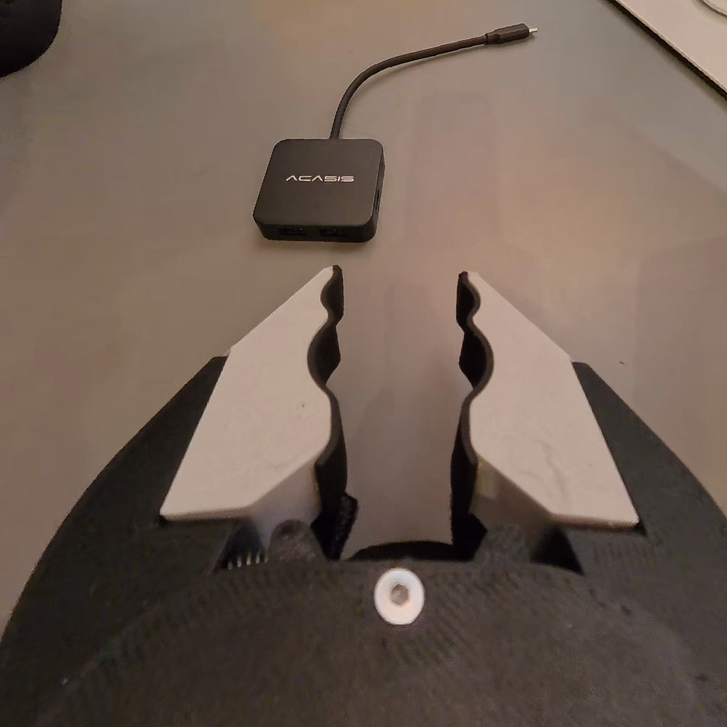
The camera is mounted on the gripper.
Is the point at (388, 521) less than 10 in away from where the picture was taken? yes
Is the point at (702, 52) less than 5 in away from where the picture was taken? no
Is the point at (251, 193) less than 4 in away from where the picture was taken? no
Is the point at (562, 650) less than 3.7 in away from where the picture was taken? yes
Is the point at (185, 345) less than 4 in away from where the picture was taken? no
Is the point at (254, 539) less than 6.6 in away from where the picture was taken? yes
